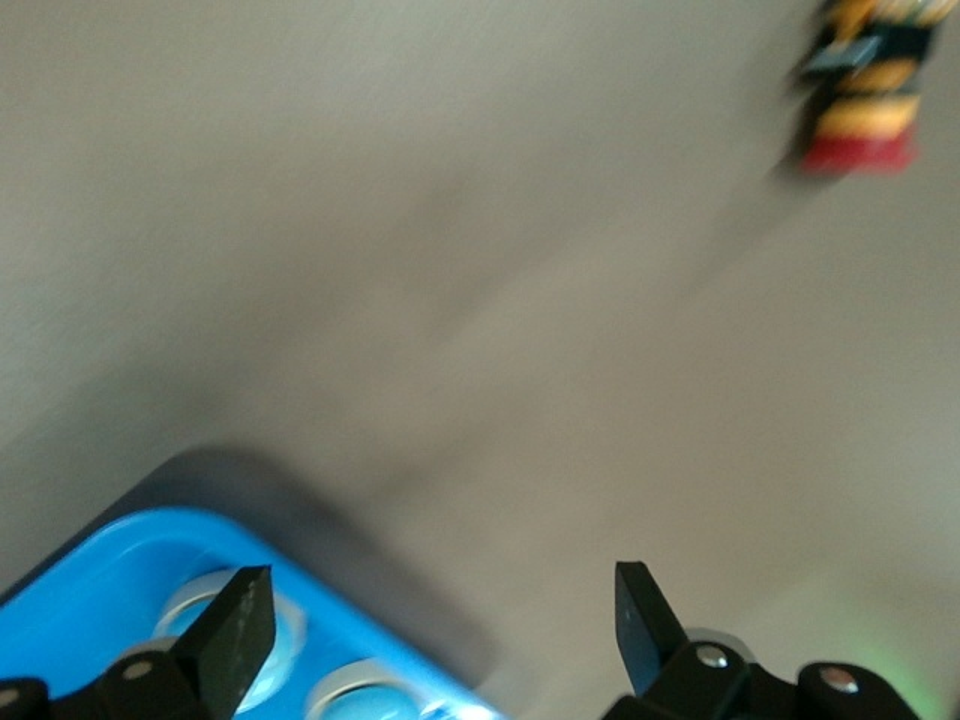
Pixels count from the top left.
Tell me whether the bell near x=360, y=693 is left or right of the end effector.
left
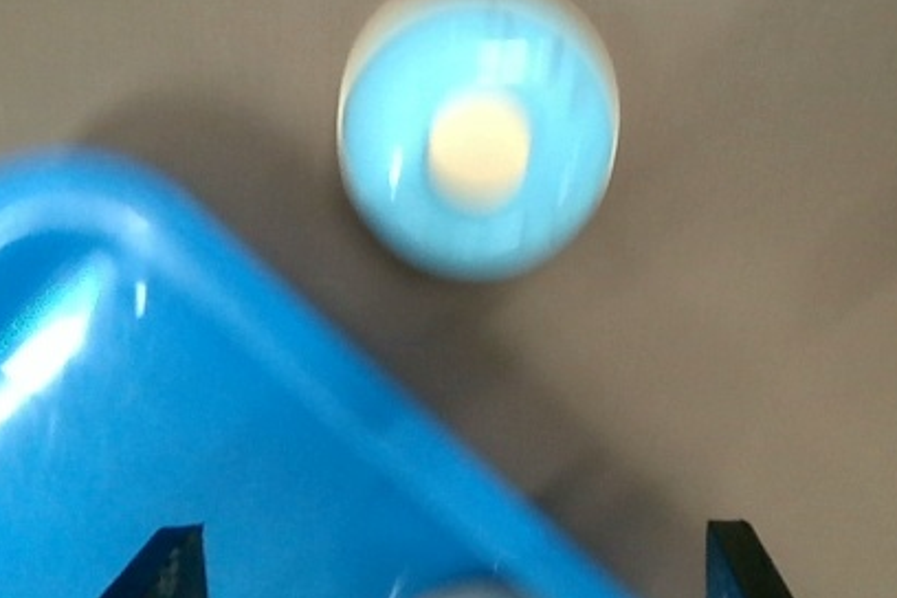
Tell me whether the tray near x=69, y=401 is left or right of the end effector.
left
